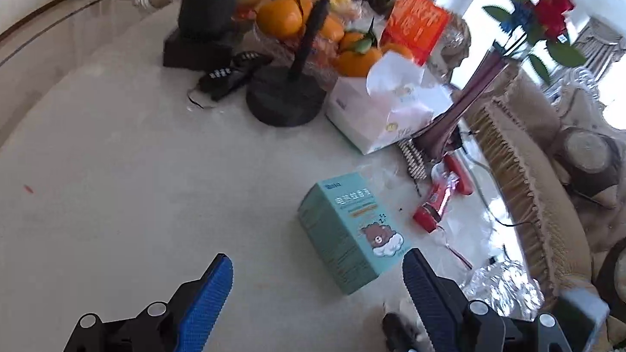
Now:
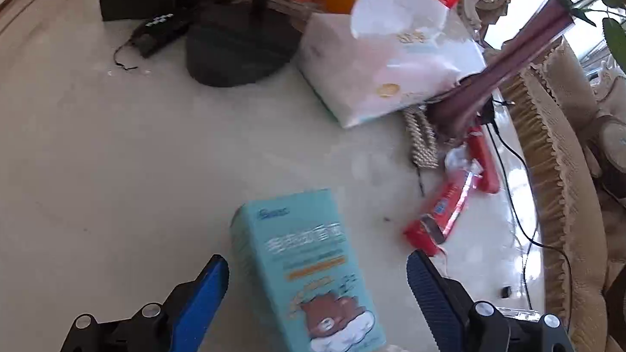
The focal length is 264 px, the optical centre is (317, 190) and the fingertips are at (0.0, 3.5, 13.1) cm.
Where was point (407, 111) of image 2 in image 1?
[401, 143]
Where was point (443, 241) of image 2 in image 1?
[440, 219]
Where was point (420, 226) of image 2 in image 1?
[423, 210]
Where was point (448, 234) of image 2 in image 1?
[442, 215]
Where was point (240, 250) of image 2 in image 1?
[312, 217]
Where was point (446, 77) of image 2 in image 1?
[425, 117]
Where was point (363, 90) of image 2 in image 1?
[376, 128]
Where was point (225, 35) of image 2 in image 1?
[276, 90]
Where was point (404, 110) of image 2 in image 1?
[399, 142]
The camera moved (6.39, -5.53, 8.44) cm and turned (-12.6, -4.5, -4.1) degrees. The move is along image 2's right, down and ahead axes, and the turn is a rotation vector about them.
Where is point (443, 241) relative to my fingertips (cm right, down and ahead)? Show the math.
Same point in image 1: (440, 219)
Lens distortion: noticeable, but triangulation still works here
Without the rotation = (440, 219) rotated by (12.6, 4.5, 4.1) degrees = (465, 171)
Shift in y = 171 - 241 = -70 px
Pixels from centre = 171 - 190 = -19 px
Depth = (focal length * move down - pixels from centre * move ahead) / shift = (264 * (-5.53) - (-19) * 8.44) / (-70) = (-1459.92 - (-160.36)) / (-70) = -1299.56 / (-70) = 18.6 cm
Right of the camera: about 9.8 cm
Down from the camera: about 4.0 cm
From the fingertips = (right, down, depth) - fingertips = (9.8, 4.0, 18.6) - (0.0, 3.5, 13.1) = (9.8, 0.5, 5.5) cm
If I closed now, would that point be between the fingertips? no
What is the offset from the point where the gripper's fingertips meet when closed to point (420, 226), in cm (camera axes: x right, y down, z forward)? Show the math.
Same point in image 1: (423, 210)
Lens distortion: small
Without the rotation = (423, 210) rotated by (12.6, 4.5, 4.1) degrees = (449, 160)
Shift in y = 160 - 226 = -66 px
Pixels from centre = 160 - 190 = -30 px
Depth = (focal length * move down - pixels from centre * move ahead) / shift = (264 * (-5.53) - (-30) * 8.44) / (-66) = (-1459.92 - (-253.2)) / (-66) = -1206.72 / (-66) = 18.3 cm
Right of the camera: about 7.6 cm
Down from the camera: about 2.7 cm
From the fingertips = (right, down, depth) - fingertips = (7.6, 2.7, 18.3) - (0.0, 3.5, 13.1) = (7.6, -0.8, 5.2) cm
If I closed now, would that point be between the fingertips? no
